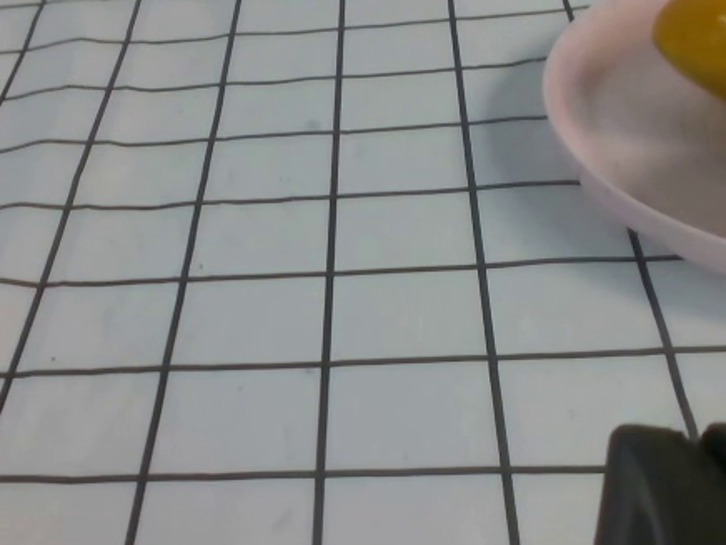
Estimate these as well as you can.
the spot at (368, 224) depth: 13.7 inches
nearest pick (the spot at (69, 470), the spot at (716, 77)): The spot at (69, 470)
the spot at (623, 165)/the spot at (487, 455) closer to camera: The spot at (487, 455)
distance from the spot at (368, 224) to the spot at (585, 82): 4.0 inches
